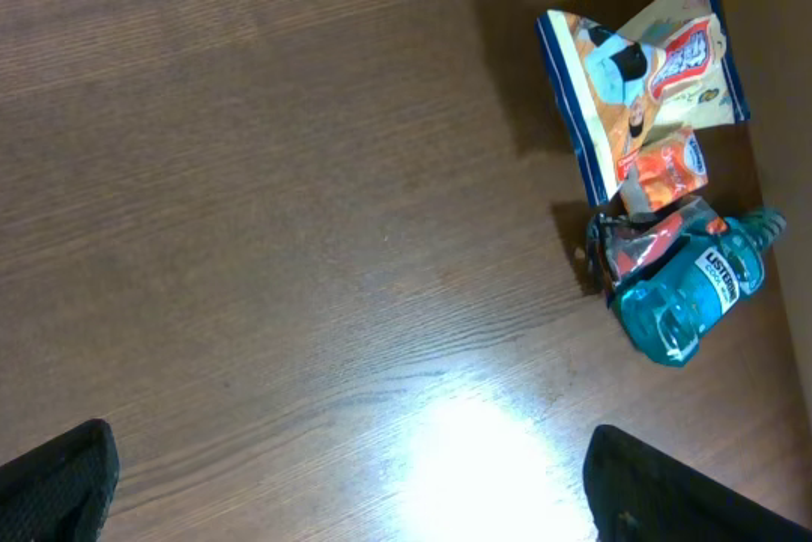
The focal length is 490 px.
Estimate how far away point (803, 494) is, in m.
0.504
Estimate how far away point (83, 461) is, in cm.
8.4
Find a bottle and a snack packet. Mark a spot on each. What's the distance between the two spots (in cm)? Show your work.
Bottle: at (675, 303), depth ≈ 39.4 cm
Snack packet: at (665, 172), depth ≈ 40.0 cm
Offset in the image plane ≈ 10.8 cm
Depth offset = 40.0 − 39.4 = 0.6 cm
Total distance = √(offset in the image plane² + depth offset²) = √(10.8² + 0.6²) = 10.8 cm
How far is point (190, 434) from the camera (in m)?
0.331
